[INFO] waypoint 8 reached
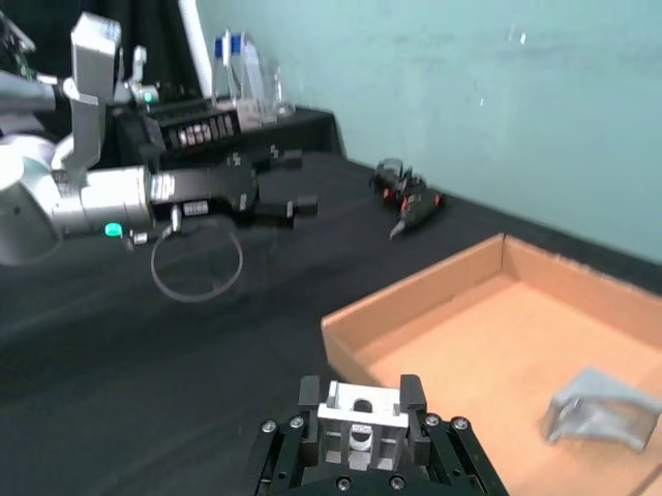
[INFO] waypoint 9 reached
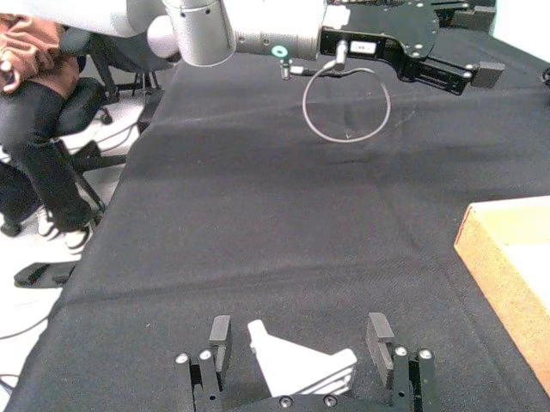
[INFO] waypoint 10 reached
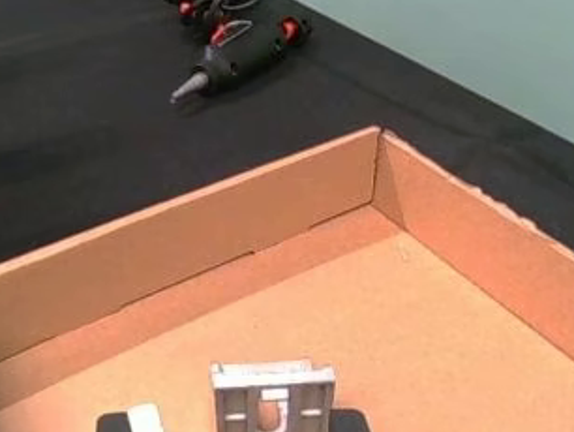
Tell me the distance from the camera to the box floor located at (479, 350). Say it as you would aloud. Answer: twenty-nine centimetres
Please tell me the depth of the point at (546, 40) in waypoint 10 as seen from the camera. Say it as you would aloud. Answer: seventy-four centimetres
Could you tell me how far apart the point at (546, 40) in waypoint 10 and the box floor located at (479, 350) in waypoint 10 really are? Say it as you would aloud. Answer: fifty-three centimetres
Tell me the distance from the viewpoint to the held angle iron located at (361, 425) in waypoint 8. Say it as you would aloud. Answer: fourteen centimetres
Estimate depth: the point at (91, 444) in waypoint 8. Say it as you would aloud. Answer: twenty-eight centimetres
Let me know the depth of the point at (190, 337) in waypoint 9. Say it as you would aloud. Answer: twenty-one centimetres
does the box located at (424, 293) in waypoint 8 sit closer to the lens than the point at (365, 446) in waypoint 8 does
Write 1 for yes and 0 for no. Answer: 0
